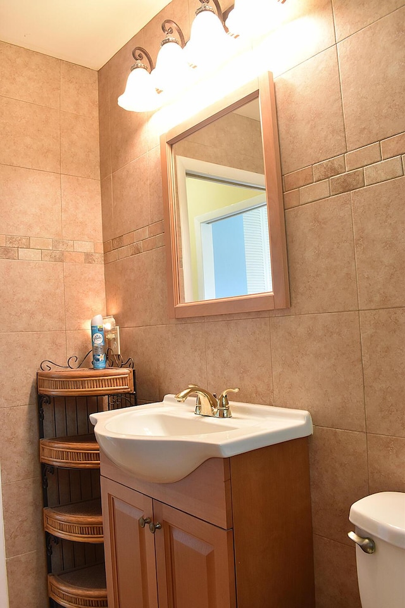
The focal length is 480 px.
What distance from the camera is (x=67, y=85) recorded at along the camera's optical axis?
229cm

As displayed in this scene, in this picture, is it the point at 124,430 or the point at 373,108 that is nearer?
the point at 373,108

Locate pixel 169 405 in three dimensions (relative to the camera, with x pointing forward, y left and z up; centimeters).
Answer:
(181, 12, -38)

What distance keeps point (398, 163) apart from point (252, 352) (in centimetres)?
70

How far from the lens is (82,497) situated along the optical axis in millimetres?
2152

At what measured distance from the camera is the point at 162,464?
47.6 inches

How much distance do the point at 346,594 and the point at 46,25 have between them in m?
2.33

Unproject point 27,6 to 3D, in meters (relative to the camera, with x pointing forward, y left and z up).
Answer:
(1.91, 0.70, 1.18)

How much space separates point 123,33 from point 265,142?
3.58 ft

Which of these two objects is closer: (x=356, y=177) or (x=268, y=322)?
(x=356, y=177)

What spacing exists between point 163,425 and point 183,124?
110cm

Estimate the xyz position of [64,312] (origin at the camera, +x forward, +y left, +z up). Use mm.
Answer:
(2195, 630, -39)

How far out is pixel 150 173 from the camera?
2020 millimetres

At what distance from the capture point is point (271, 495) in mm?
1236

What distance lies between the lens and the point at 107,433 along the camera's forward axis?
4.32 ft

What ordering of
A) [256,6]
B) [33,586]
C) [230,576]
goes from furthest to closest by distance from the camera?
[33,586], [256,6], [230,576]

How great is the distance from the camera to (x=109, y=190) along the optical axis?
2297 mm

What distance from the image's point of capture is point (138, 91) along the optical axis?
1841 mm

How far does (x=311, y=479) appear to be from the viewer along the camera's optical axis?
1.35 meters

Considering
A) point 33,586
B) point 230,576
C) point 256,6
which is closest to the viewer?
point 230,576

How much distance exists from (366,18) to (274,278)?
2.33ft

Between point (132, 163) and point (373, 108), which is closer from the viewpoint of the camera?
point (373, 108)

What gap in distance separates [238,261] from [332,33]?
693 mm
